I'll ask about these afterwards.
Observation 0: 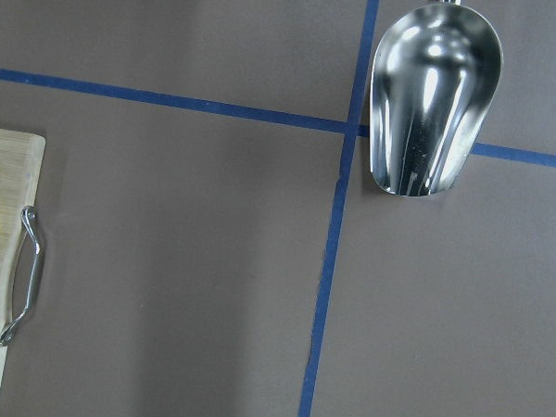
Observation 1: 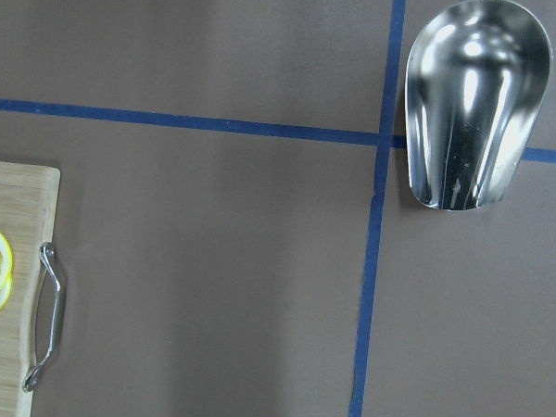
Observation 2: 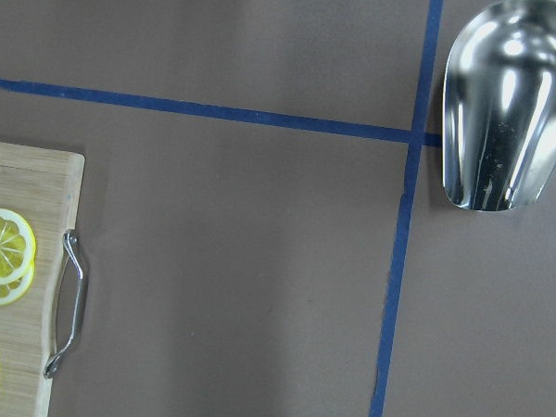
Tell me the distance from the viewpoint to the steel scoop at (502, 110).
I'd say 30 cm.
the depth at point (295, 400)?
34 cm or so.
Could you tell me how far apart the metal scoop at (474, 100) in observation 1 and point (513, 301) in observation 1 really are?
They're about 15 cm apart.
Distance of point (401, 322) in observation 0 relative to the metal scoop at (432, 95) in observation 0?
About 19 cm apart.
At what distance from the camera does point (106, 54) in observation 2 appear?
Looks like 35 cm.
